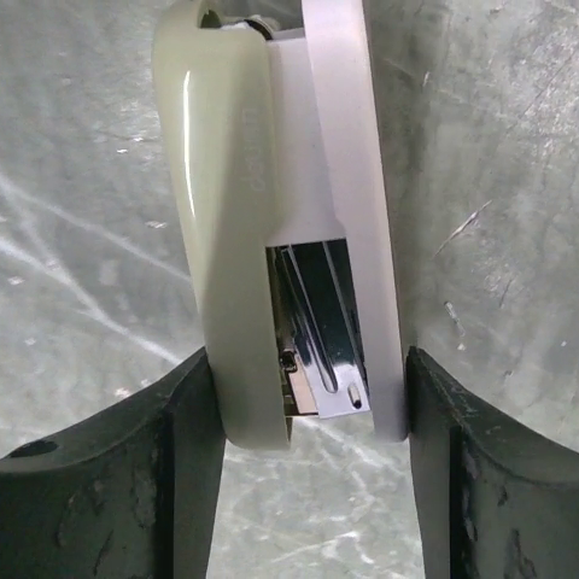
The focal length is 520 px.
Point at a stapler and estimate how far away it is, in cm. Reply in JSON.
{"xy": [263, 87], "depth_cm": 9.0}
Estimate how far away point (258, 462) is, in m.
0.107
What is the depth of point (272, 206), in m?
0.100
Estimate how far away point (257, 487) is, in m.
0.105
